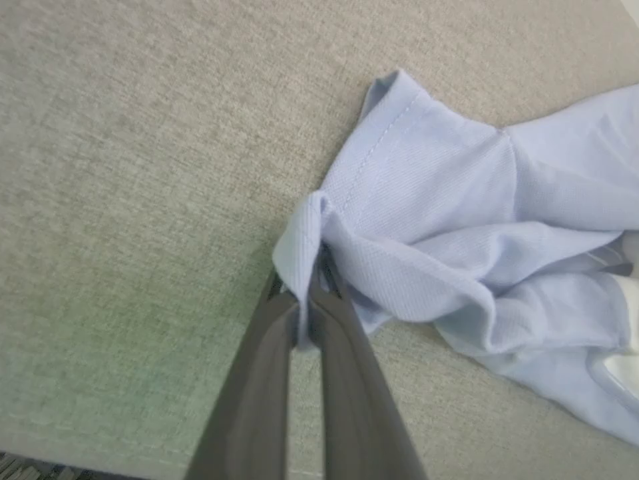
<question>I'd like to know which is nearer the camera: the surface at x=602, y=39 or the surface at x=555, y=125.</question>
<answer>The surface at x=555, y=125</answer>
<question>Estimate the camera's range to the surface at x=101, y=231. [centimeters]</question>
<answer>About 9.4 centimeters</answer>
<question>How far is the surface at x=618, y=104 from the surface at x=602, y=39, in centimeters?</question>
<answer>About 7.0 centimeters</answer>
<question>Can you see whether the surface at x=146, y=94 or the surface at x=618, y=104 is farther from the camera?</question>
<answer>The surface at x=618, y=104</answer>
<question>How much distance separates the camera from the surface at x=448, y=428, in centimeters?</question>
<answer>About 15.6 centimeters</answer>
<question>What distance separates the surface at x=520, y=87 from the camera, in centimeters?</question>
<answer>About 17.9 centimeters</answer>
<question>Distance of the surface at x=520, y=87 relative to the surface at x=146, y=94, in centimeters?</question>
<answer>About 18.6 centimeters</answer>
